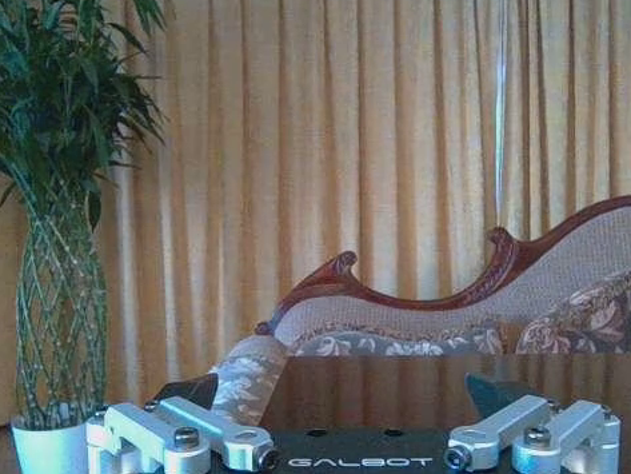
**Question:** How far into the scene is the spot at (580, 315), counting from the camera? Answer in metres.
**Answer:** approximately 1.6 m

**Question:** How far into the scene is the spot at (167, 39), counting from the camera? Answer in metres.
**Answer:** approximately 2.5 m

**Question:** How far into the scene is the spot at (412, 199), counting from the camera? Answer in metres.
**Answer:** approximately 2.5 m

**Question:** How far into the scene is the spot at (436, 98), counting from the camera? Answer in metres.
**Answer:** approximately 2.4 m

